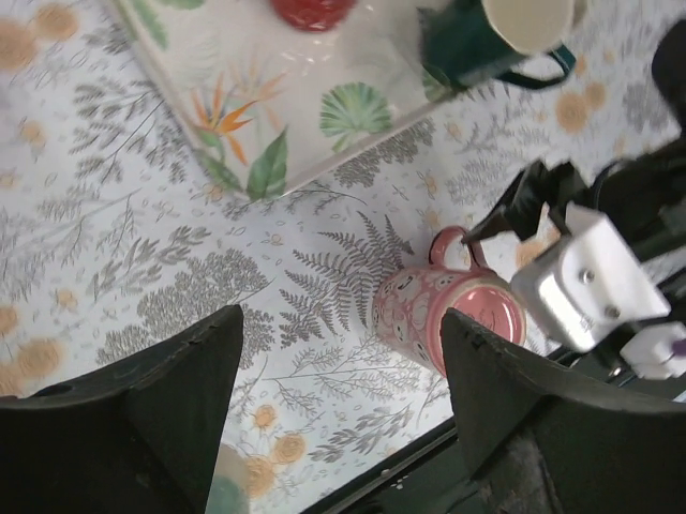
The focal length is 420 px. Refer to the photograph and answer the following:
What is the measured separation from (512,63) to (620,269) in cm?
22.0

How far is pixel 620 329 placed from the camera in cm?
18.1

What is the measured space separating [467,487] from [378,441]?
0.117 meters

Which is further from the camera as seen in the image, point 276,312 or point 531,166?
point 276,312

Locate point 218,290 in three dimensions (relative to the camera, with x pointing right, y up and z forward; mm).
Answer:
(-110, -26, 363)

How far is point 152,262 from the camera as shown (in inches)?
13.70

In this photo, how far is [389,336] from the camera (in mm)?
366

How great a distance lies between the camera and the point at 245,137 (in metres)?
0.363

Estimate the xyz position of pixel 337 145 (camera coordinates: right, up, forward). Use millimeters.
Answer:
(-7, 107, 386)

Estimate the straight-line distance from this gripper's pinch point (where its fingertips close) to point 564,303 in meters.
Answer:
0.101

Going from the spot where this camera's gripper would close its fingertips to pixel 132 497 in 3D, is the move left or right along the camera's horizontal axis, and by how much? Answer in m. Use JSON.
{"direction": "left", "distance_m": 0.036}

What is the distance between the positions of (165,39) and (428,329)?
0.314 metres

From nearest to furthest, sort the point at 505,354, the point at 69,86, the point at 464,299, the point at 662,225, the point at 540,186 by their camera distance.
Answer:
1. the point at 505,354
2. the point at 662,225
3. the point at 540,186
4. the point at 464,299
5. the point at 69,86

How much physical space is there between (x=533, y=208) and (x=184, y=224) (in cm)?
27.0

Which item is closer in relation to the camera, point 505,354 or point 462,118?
point 505,354

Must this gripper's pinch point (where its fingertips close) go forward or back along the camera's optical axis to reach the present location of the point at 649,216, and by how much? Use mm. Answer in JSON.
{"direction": "forward", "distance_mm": 71}

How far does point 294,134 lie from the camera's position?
14.73 inches

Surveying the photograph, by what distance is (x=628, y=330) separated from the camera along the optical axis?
18.1 centimetres

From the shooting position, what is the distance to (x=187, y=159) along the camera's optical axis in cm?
35.4

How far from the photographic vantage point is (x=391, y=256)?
0.408 meters

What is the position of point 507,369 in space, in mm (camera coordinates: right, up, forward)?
(34, -23, 88)

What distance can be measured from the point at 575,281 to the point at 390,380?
264mm

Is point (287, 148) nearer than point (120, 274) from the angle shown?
No

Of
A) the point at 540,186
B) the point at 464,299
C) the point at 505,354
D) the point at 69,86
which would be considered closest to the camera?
the point at 505,354

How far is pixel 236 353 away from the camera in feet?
0.458

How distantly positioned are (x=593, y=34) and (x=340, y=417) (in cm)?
50.6

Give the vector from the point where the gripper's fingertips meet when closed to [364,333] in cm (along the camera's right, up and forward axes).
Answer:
(2.2, -5.1, 25.3)
